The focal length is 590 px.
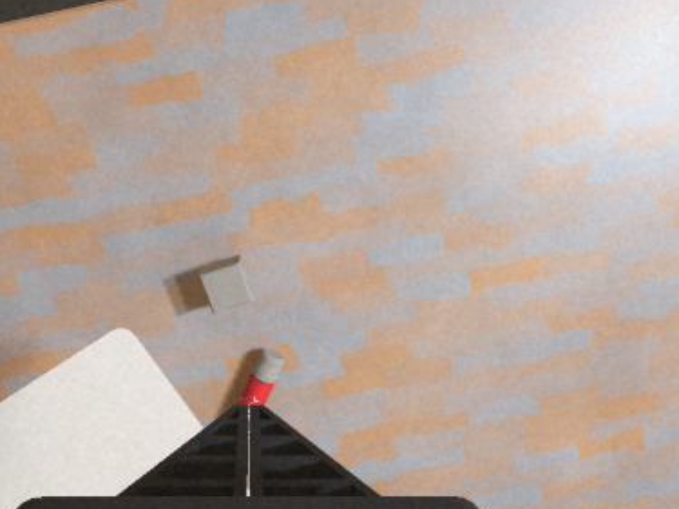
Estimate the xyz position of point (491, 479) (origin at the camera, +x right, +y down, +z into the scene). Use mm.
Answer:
(84, 127, 337)

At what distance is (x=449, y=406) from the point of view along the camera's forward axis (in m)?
0.33

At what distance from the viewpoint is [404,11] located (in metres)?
0.28

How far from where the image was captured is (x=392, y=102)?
11.48 inches

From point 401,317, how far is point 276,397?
78 mm

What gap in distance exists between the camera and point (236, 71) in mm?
278

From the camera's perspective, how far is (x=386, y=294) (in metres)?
0.31

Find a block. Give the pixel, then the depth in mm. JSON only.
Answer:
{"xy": [227, 285], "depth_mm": 275}

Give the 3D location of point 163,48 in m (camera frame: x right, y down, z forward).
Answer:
(-0.081, -0.094, 0.271)

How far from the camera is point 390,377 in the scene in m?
0.32

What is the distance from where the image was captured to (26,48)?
0.26 meters

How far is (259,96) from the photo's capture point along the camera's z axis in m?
0.28
